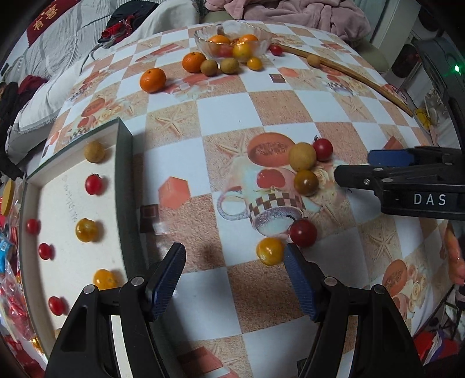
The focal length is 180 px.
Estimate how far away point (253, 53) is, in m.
0.200
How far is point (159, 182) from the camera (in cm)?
15.9
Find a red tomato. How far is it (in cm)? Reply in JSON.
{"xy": [303, 233], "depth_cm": 12.8}
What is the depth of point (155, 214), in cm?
14.9
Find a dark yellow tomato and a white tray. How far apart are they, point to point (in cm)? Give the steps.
Dark yellow tomato: at (306, 182), depth ≈ 14.1 cm
White tray: at (122, 186), depth ≈ 13.2 cm
Gap across the image ≈ 15.6 cm
Depth gap = 14.1 − 13.2 = 0.9 cm
Straight-line distance = √(gap across the image² + depth gap²) = √(15.6² + 0.9²) = 15.6 cm
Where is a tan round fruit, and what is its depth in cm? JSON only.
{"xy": [302, 156], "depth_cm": 14.5}
